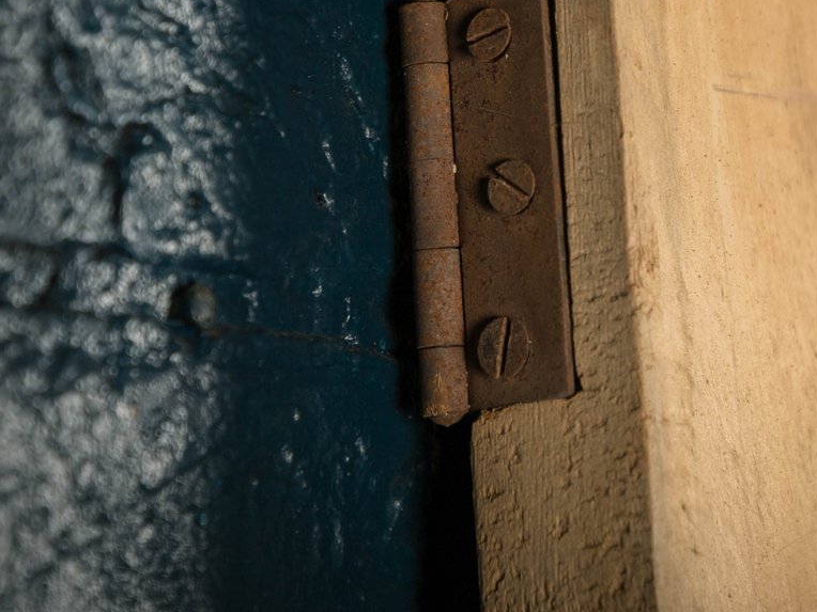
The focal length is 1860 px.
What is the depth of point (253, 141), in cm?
31.5
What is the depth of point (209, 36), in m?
0.314
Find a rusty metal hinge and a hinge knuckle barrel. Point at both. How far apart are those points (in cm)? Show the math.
Rusty metal hinge: pixel (484, 201), depth ≈ 31.7 cm
Hinge knuckle barrel: pixel (433, 213), depth ≈ 31.9 cm
Offset across the image ≈ 0.9 cm
Depth offset = 31.9 − 31.7 = 0.2 cm
Straight-line distance = √(offset across the image² + depth offset²) = √(0.9² + 0.2²) = 0.9 cm
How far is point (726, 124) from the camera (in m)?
0.325
